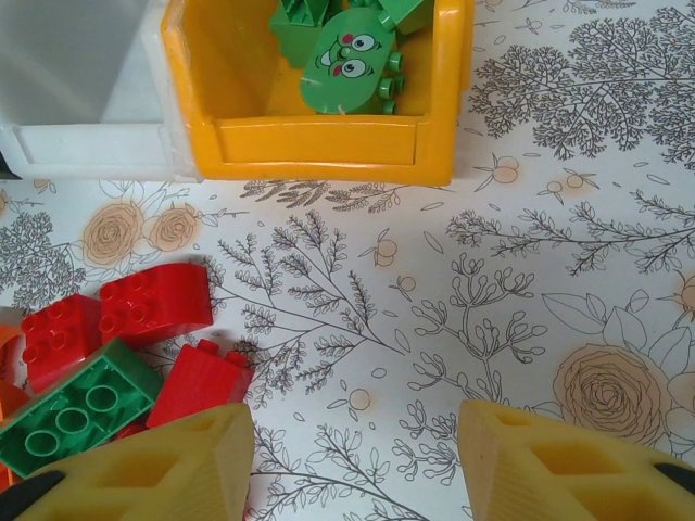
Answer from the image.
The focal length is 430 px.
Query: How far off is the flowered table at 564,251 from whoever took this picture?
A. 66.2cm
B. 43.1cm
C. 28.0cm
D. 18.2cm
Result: D.
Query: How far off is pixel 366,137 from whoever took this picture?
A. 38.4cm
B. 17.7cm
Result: B.
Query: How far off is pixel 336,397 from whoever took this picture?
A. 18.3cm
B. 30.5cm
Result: A.
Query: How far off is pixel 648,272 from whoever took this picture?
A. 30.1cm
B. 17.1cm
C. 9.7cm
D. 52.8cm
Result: B.
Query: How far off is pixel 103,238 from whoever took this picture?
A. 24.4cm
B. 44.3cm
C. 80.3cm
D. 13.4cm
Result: A.
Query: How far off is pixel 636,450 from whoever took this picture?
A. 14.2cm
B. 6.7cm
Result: B.
